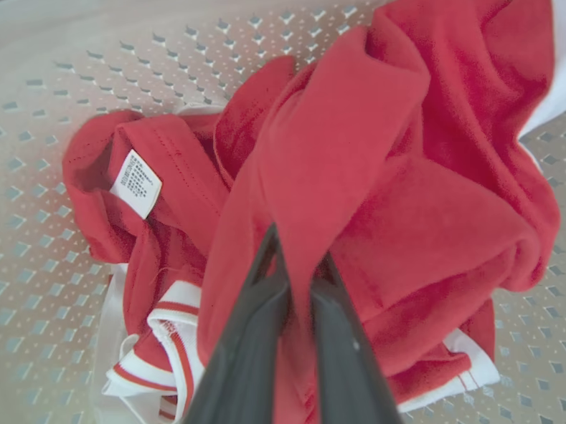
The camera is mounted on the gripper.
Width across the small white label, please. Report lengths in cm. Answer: 2.6 centimeters
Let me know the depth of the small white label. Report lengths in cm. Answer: 18.8 centimeters
